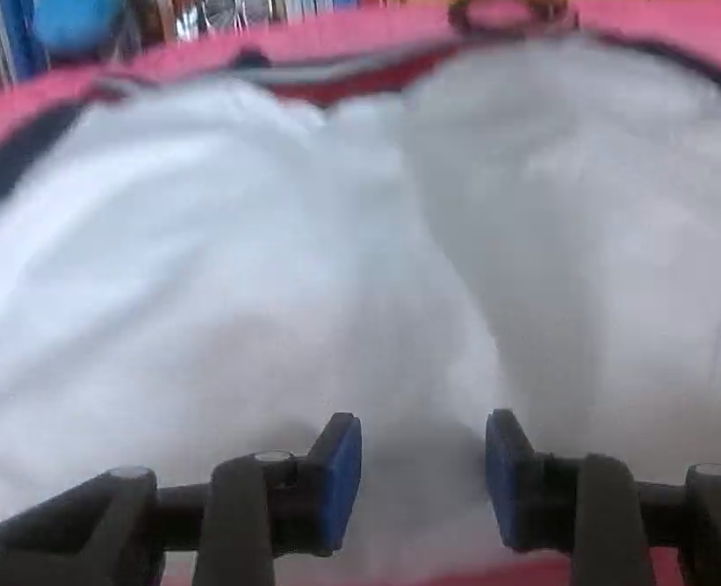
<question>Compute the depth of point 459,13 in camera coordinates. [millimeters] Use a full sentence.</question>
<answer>The distance between the lens and point 459,13 is 495 millimeters.</answer>
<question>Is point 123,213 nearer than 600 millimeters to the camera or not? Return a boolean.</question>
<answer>true</answer>
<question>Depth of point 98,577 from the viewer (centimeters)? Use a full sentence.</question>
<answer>Relative to the camera, point 98,577 sits at a depth of 6.7 centimeters.</answer>
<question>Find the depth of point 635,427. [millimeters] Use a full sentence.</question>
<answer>In this image, the depth of point 635,427 is roughly 170 millimeters.</answer>
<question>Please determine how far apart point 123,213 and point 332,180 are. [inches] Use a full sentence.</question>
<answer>In the real scene, point 123,213 and point 332,180 are separated by 3.6 inches, point to point.</answer>
